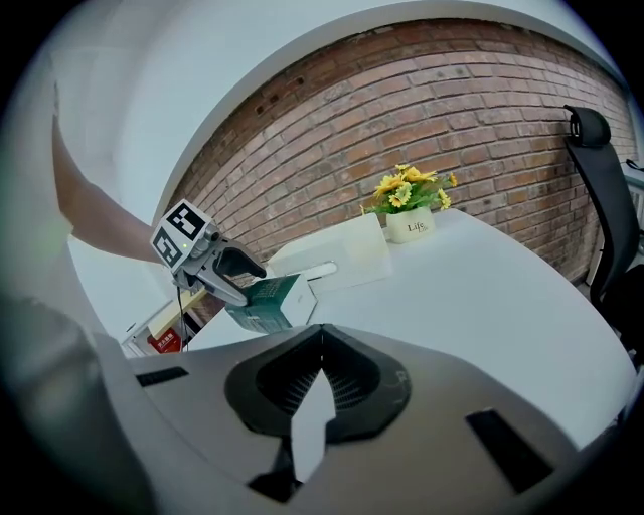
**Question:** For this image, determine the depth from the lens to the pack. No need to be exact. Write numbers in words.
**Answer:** twenty-two centimetres

